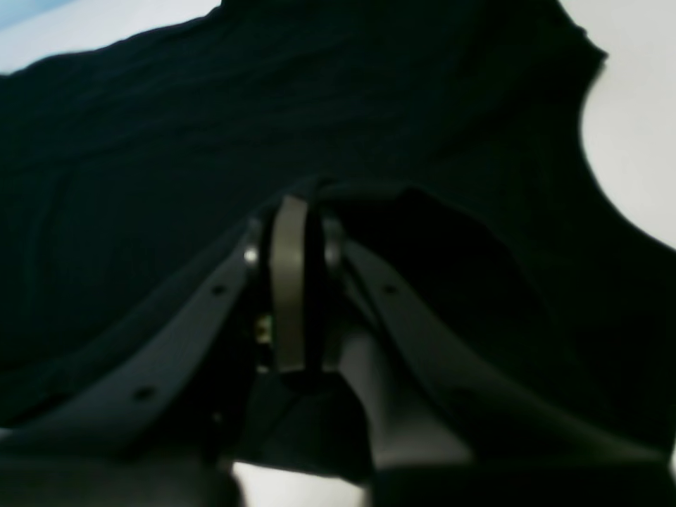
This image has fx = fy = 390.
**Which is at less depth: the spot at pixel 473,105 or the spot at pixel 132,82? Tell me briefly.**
The spot at pixel 473,105 sits closer.

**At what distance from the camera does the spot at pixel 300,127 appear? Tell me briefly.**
Approximately 313 millimeters.

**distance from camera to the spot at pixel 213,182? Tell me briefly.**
That's 314 millimeters.

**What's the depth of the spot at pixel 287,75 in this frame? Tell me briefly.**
It's roughly 342 millimeters from the lens.

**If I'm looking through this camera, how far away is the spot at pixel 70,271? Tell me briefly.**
Roughly 312 millimeters.

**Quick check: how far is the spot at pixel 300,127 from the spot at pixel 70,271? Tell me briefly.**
Approximately 230 millimeters.

